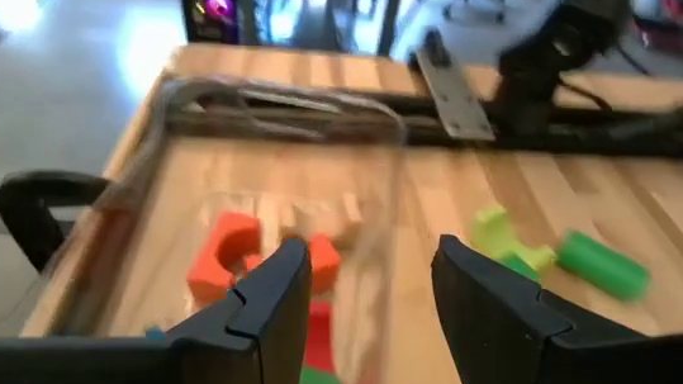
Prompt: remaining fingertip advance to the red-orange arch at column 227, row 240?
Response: 15.5 cm

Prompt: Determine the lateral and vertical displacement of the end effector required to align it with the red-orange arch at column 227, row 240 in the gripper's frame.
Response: 8.3 cm left; 7.5 cm down

